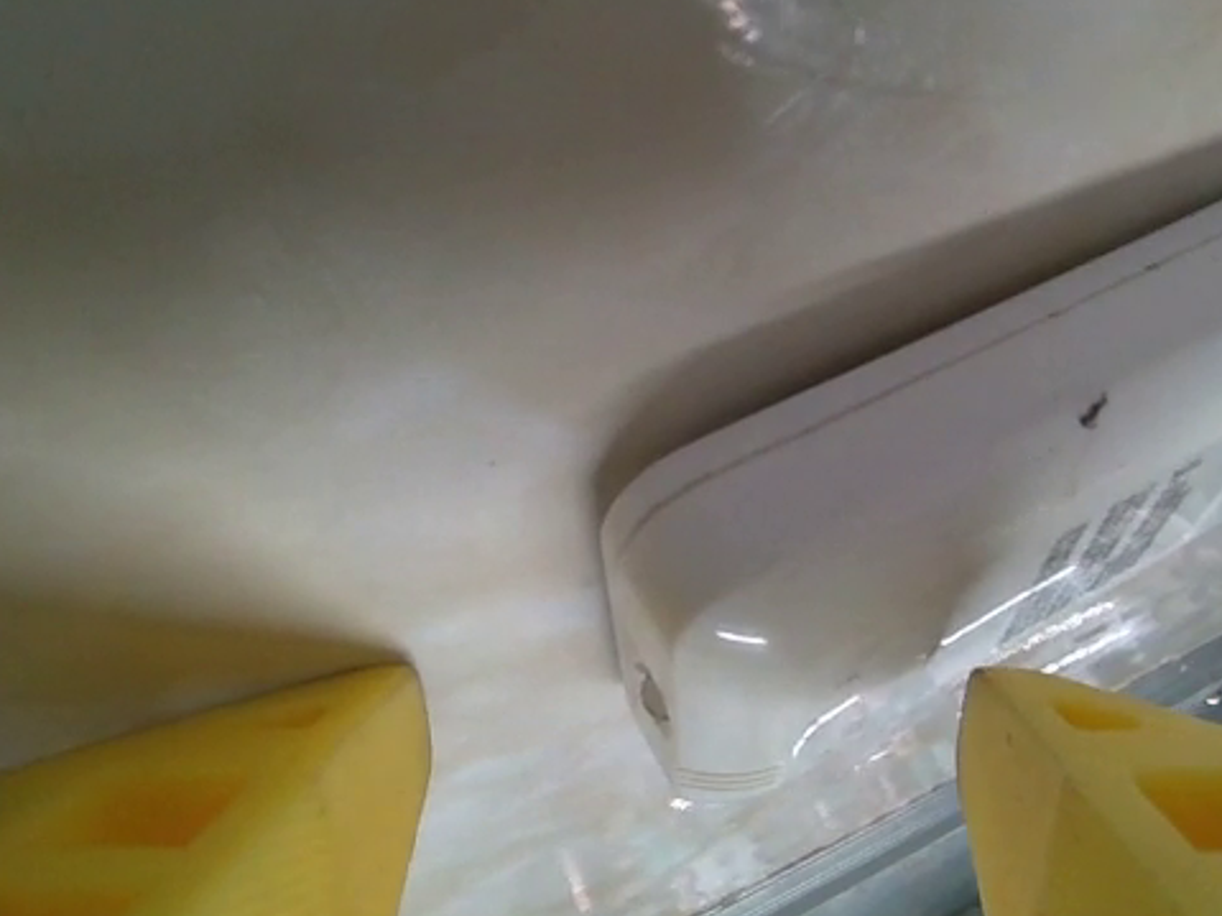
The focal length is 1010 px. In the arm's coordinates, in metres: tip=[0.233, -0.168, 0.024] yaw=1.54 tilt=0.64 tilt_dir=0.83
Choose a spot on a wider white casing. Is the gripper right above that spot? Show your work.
Wider white casing: at (924, 503)
Going straight down, the gripper lands at: (693, 711)
Error right in the picture ≈ 0.018 m
Error up in the picture ≈ 0.028 m
Picture right, in the arm's axes = (cos(yaw), sin(yaw)) = (cos(1.54), sin(1.54)) = (0.031, 1.000)
Picture up, in the arm's axes = (-sin(yaw), cos(yaw)) = (-1.000, 0.031)
Move = error right · picture right + error up · picture up = 0.018 · (0.031, 1.000) + 0.028 · (-1.000, 0.031) = (-0.027, 0.019) m
Target = tip + move = (0.233, -0.168) + (-0.027, 0.019) = (0.206, -0.149) m
Length of the move = √((-0.027)² + 0.019²) = 0.033 m
Lined up (within 0.02 m)? 0.033 ≥ 0.02, so no
